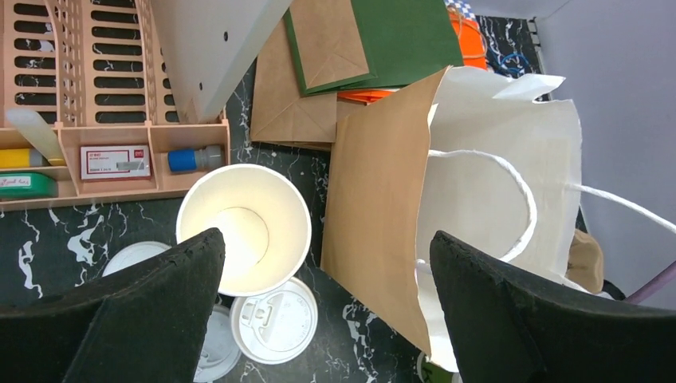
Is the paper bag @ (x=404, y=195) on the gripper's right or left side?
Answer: Right.
